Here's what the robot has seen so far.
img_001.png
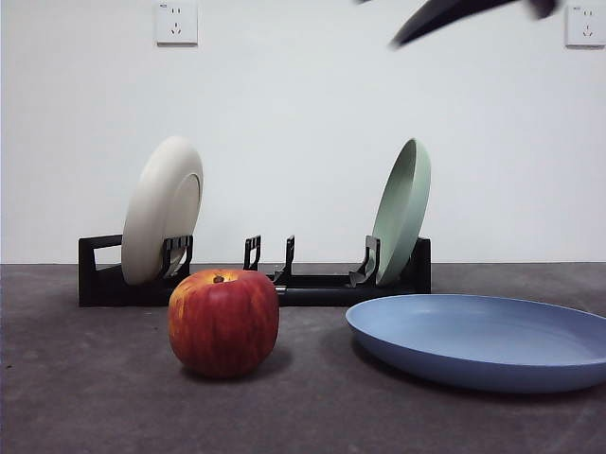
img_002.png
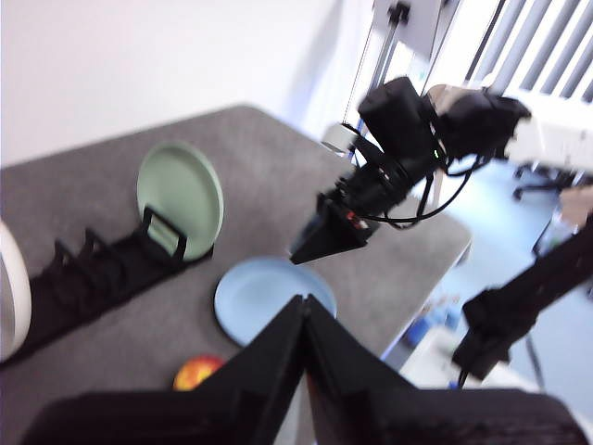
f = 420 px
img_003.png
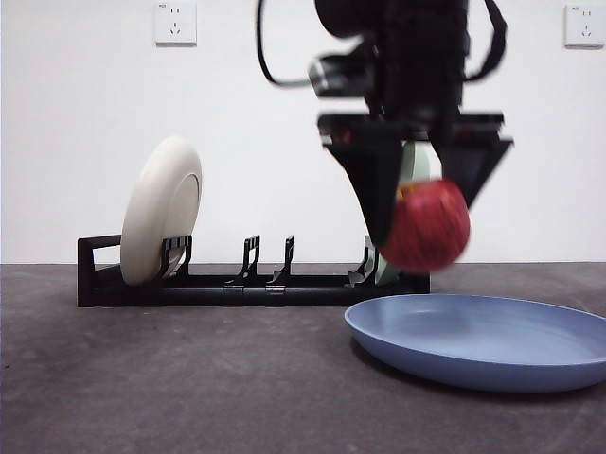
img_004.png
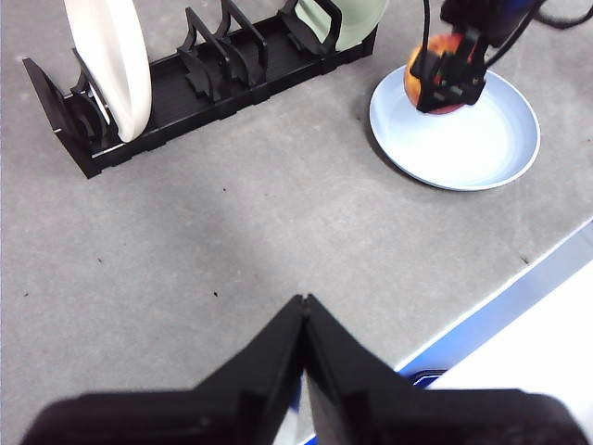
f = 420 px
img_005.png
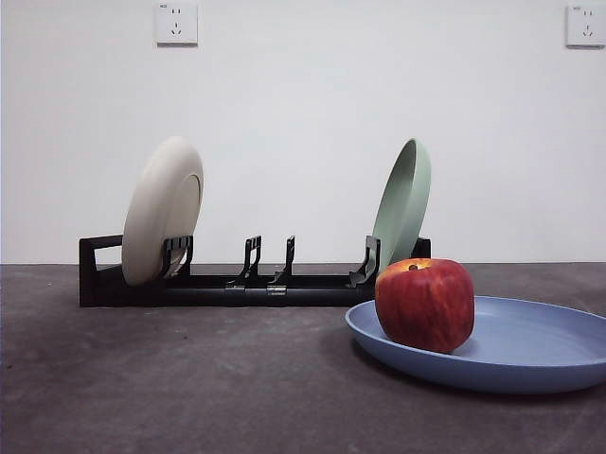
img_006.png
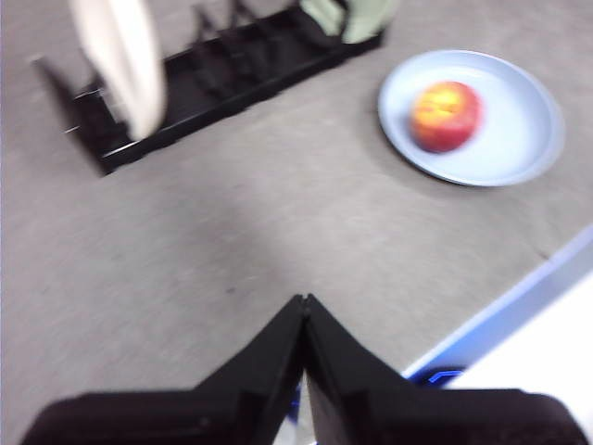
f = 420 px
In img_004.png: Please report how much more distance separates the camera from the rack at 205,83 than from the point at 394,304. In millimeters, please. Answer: 103
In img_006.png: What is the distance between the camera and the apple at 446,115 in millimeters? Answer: 445
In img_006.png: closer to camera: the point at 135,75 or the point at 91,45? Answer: point at 135,75
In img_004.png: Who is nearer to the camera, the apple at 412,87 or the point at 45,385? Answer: point at 45,385
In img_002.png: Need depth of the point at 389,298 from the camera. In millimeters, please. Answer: 771
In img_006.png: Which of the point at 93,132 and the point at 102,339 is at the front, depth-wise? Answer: point at 102,339
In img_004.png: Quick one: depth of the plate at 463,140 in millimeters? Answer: 506
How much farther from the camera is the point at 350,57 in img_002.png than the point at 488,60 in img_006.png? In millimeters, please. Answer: 1061
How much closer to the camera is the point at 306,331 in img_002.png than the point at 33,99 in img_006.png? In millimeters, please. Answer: 426
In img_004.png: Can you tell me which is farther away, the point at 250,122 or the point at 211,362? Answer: point at 250,122
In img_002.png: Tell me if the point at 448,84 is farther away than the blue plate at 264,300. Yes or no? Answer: No.
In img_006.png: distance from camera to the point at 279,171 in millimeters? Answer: 479
